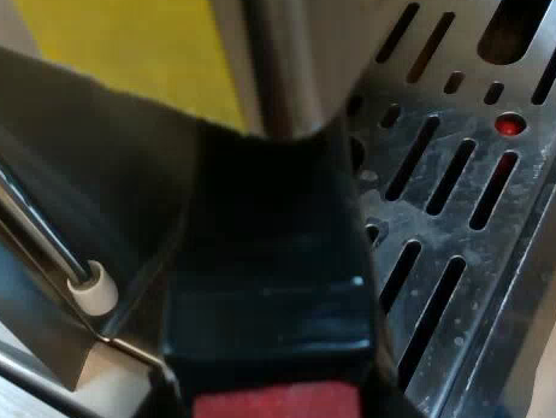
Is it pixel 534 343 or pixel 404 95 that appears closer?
pixel 534 343

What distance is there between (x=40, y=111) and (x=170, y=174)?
0.228 feet

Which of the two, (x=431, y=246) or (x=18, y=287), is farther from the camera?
(x=431, y=246)

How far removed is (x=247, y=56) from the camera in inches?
2.42

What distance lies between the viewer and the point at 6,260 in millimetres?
202

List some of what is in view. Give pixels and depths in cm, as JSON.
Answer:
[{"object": "slotted drip tray", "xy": [451, 221], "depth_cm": 26.0}]

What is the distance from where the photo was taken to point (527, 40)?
310mm

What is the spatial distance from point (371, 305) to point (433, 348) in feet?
0.500

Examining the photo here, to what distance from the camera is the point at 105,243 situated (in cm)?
23.6

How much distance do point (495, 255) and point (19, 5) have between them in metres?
0.206

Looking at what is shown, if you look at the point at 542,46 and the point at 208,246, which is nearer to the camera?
the point at 208,246

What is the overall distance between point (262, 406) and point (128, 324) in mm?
177

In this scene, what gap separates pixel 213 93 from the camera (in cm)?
6.6

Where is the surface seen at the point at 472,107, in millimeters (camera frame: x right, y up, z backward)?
(74, 39, -288)

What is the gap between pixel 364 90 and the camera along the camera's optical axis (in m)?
0.302

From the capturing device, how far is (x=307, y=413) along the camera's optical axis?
81mm

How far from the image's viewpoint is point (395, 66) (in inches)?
12.07

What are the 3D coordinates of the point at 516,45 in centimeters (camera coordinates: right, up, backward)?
(9.7, 6.7, -31.0)
